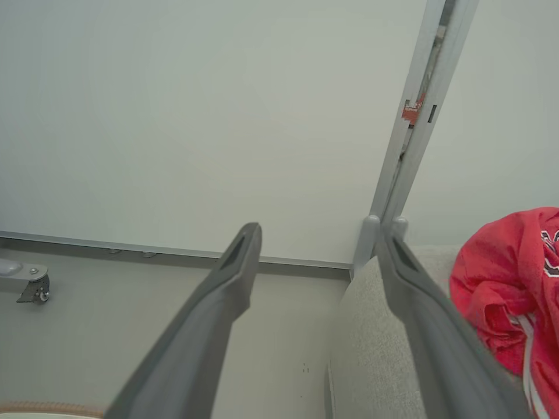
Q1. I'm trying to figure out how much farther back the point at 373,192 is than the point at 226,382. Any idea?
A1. roughly 0.104 meters

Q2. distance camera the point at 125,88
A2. roughly 0.585 meters

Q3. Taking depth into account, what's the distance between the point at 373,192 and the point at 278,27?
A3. roughly 0.378 meters

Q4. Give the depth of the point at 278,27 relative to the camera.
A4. roughly 0.514 meters

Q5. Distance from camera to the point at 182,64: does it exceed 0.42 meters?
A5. yes

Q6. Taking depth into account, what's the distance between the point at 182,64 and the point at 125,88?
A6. roughly 0.125 meters

